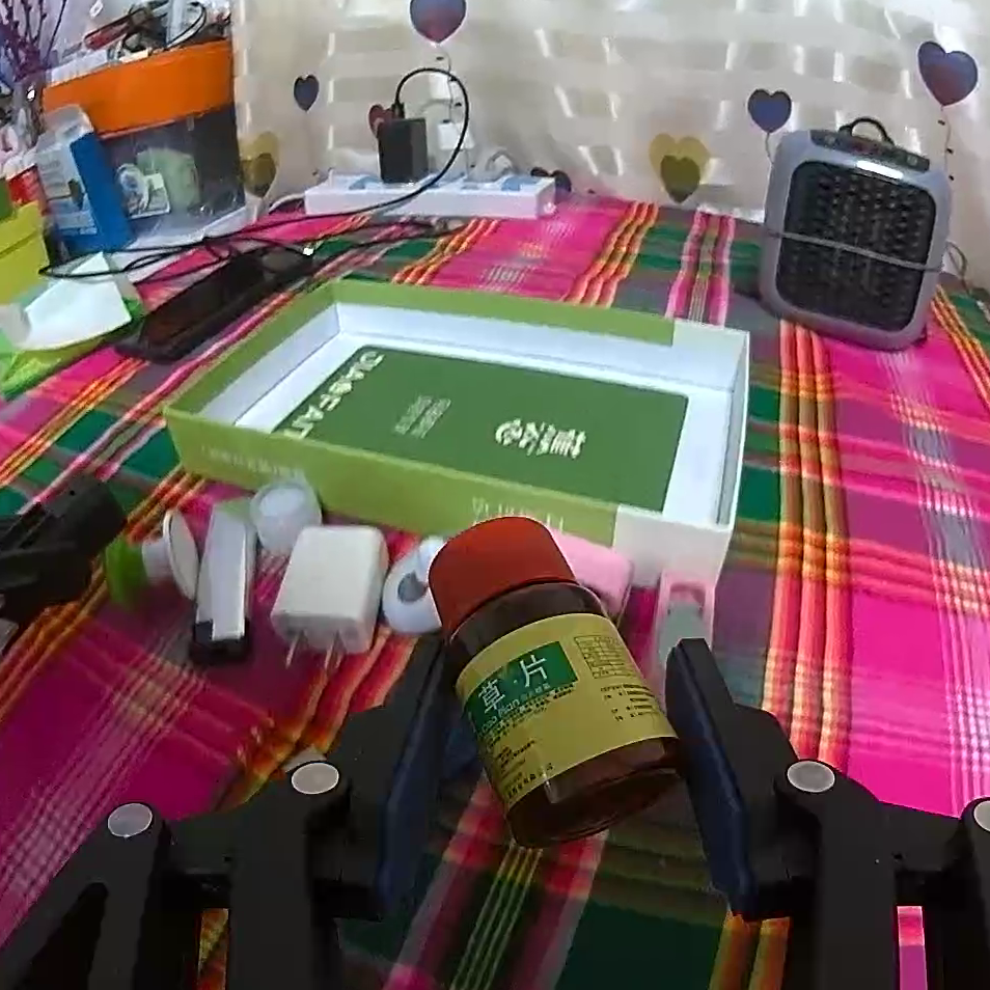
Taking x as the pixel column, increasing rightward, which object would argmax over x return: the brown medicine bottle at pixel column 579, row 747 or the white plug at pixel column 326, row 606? the brown medicine bottle
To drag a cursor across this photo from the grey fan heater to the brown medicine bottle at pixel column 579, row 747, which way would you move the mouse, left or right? left
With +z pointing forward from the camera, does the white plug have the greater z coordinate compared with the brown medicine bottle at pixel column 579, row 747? yes
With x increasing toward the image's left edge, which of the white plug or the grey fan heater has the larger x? the white plug
